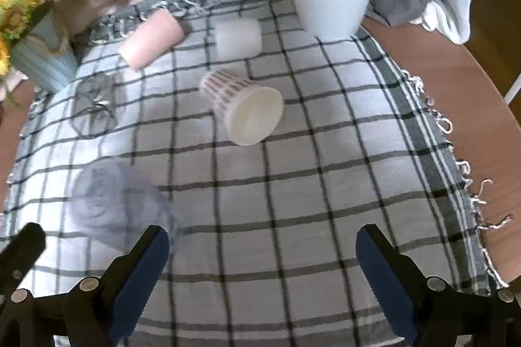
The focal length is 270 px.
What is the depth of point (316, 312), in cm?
22.5
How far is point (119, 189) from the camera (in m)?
0.18
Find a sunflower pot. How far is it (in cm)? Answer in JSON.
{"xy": [44, 56], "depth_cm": 37.2}
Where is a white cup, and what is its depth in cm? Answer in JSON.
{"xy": [249, 110], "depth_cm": 29.1}
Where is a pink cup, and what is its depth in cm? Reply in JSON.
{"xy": [155, 36], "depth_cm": 40.1}
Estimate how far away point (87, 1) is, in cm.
43.3
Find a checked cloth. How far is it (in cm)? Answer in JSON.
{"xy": [263, 282], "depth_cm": 24.7}
